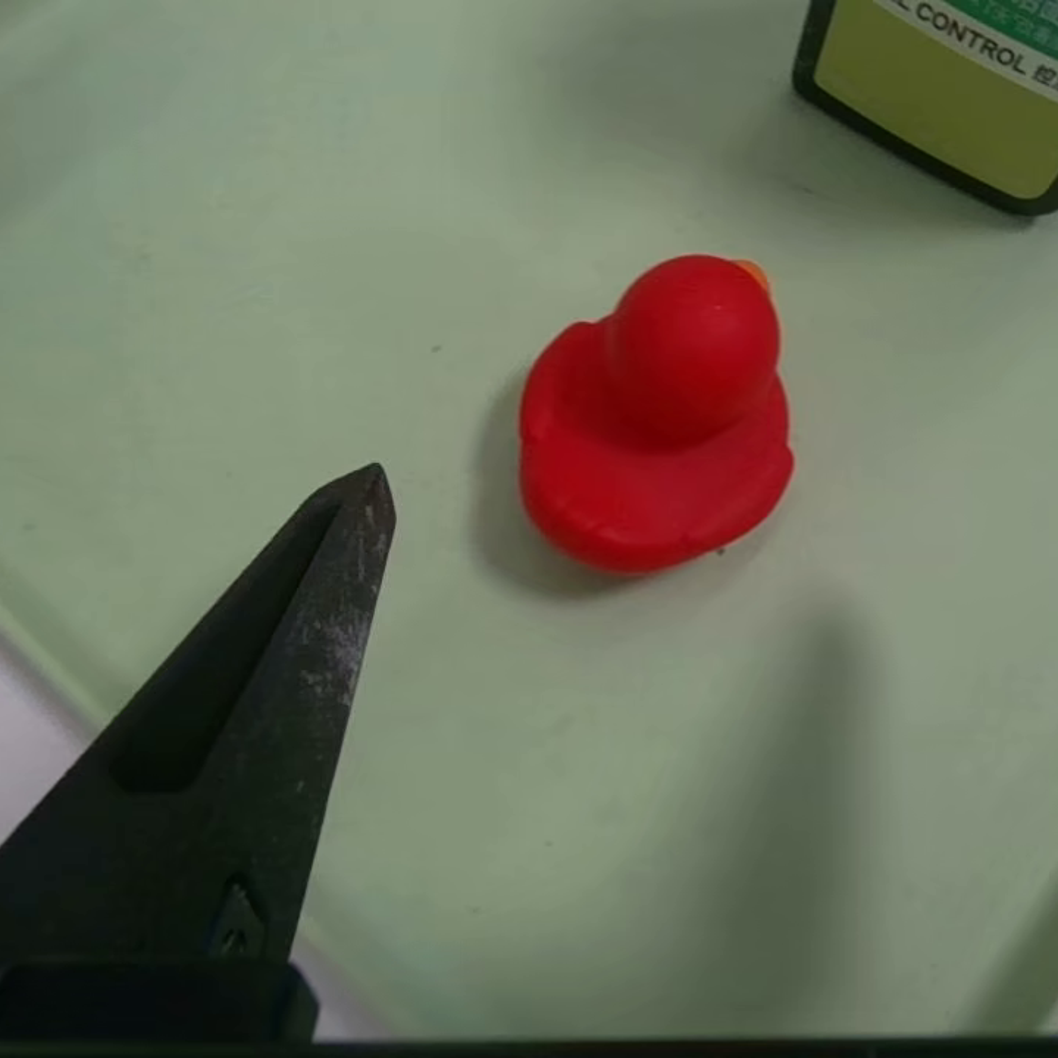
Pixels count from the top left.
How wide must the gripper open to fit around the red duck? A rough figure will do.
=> Approximately 43 mm.
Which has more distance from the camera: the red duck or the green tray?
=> The green tray.
